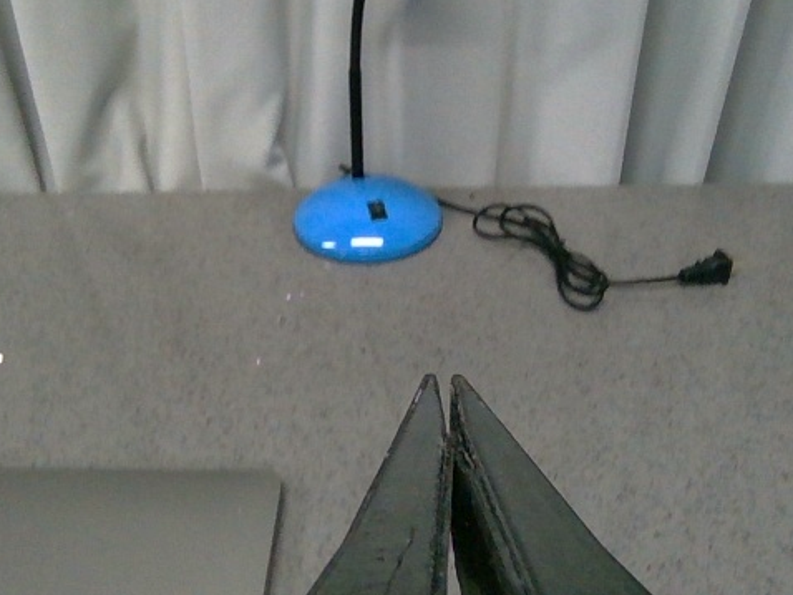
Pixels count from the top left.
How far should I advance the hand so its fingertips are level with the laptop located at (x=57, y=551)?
Approx. 0.140 m
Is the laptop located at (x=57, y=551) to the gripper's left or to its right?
Left
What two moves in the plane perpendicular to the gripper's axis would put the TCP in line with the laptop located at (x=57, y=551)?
0.173 m left, 0.242 m down
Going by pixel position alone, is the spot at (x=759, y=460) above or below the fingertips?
Below
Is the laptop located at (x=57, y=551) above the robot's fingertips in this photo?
No
